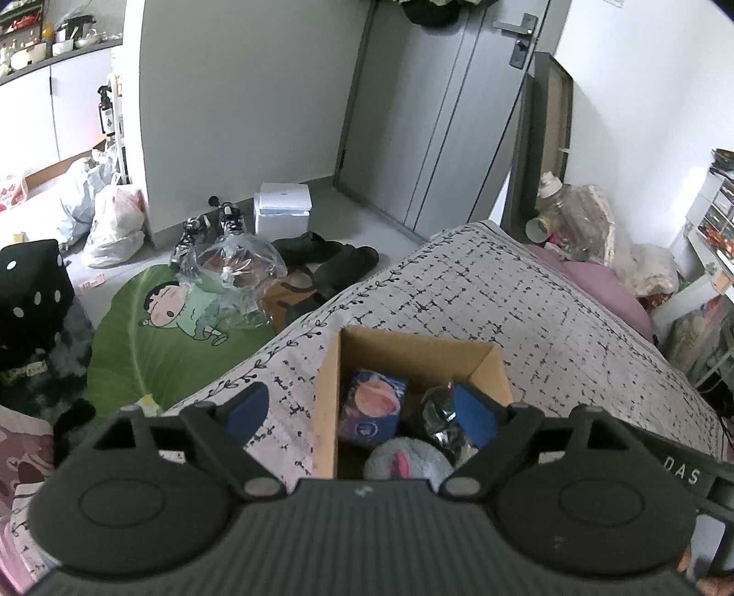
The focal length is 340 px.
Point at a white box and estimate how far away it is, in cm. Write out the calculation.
Position in the image: (281, 206)
Edges: (253, 211), (309, 213)
Apparent span = sqrt((309 - 253)^2 + (213 - 211)^2) = 56 px
Actual span ≈ 20.3 cm
Distance from the camera = focal length * actual span / apparent span = 340 * 20.3 / 56 = 123.2 cm
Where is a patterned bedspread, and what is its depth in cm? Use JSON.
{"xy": [472, 284], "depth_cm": 51.5}
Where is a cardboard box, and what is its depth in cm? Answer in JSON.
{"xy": [426, 361], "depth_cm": 32.2}
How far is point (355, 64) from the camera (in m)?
1.216
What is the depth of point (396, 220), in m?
1.492
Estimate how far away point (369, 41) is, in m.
1.130
